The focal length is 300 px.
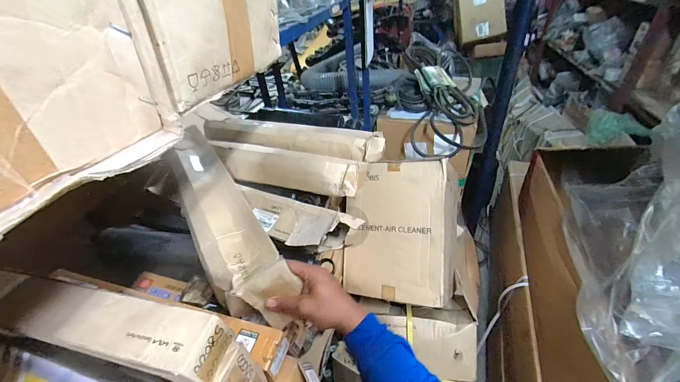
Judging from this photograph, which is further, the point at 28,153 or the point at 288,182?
the point at 288,182

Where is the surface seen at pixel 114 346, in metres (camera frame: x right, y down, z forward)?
(-0.237, 0.163, 0.310)

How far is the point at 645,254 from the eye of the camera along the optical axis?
1.945ft

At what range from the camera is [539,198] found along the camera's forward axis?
3.677 feet

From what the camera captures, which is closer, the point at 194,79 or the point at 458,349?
the point at 194,79

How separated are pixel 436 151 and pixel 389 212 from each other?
1.384 ft

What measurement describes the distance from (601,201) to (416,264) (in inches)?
20.57

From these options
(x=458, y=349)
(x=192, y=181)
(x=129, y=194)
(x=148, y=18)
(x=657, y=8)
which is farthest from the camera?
(x=657, y=8)

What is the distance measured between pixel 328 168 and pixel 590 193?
2.456 ft

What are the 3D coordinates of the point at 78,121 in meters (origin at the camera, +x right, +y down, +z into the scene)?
(-0.168, -0.044, 0.190)

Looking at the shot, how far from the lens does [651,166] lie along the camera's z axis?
0.690m

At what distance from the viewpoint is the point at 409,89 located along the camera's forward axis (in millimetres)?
1344

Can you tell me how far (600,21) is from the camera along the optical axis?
1660 mm

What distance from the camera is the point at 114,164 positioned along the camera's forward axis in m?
0.215

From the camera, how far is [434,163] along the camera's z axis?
3.035 feet

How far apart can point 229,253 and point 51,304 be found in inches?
8.64

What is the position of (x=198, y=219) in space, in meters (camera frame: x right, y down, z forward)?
(-0.270, 0.055, 0.566)

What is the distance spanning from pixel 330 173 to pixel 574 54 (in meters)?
2.056

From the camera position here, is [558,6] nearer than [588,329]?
No

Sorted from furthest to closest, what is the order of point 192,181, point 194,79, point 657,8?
1. point 657,8
2. point 192,181
3. point 194,79

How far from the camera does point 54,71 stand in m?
0.173

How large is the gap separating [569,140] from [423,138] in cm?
96.5

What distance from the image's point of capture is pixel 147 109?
0.233 meters
